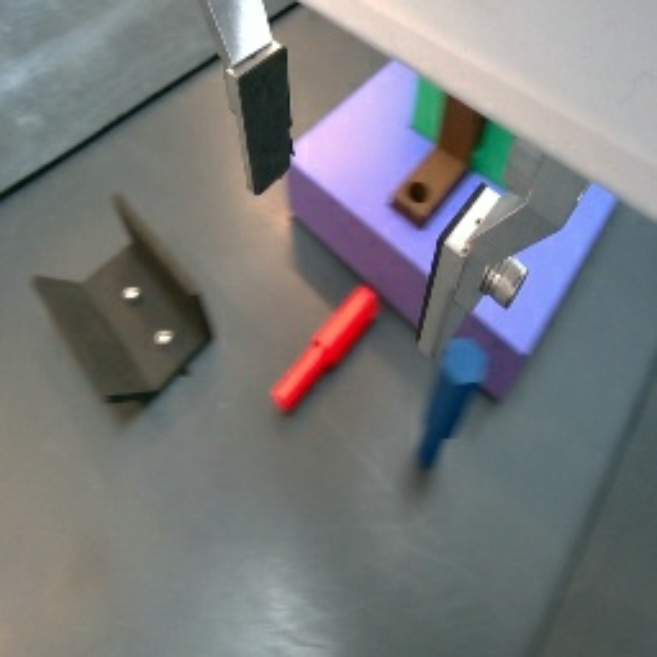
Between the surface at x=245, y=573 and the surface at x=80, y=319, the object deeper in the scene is the surface at x=80, y=319.
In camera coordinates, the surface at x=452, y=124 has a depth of 0.315 m.
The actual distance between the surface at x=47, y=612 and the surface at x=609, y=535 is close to 0.350 m.
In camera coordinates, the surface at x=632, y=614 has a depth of 0.211 m.
